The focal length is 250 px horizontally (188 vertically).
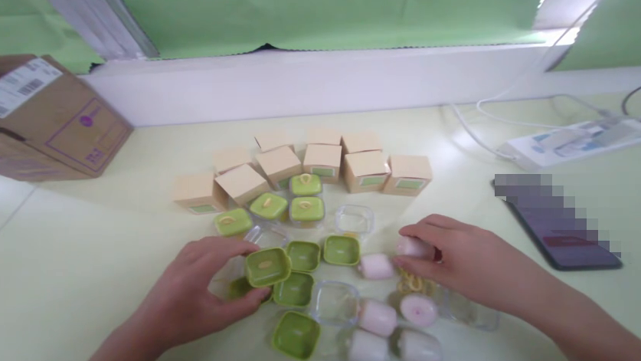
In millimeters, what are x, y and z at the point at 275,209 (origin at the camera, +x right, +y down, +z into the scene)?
(-61, 50, 333)

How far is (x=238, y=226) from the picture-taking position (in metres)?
0.315

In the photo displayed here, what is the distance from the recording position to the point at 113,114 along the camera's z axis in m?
0.432

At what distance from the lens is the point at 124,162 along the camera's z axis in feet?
1.416

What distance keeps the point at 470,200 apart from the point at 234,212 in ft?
1.099

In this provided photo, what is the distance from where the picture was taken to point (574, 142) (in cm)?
39.2

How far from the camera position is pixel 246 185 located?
327 mm

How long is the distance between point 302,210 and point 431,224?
0.487 ft

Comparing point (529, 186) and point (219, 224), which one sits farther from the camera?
point (529, 186)

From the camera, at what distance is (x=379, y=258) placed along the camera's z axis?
11.87 inches

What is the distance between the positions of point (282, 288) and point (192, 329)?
0.106m

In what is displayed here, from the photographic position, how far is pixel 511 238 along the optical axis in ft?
1.146

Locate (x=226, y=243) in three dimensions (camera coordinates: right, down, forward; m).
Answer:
(-0.096, 0.083, 0.255)

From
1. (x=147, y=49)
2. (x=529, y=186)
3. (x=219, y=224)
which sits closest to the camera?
(x=219, y=224)

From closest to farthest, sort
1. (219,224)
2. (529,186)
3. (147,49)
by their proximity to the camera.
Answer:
1. (219,224)
2. (529,186)
3. (147,49)

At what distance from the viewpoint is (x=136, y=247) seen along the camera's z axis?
14.90 inches

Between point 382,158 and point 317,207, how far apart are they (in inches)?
5.05

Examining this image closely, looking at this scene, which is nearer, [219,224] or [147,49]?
[219,224]

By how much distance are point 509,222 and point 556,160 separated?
0.157 meters

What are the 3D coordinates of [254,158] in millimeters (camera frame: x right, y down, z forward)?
(-97, -42, 354)

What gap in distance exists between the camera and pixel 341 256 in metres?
0.329

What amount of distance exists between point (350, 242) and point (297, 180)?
129 millimetres
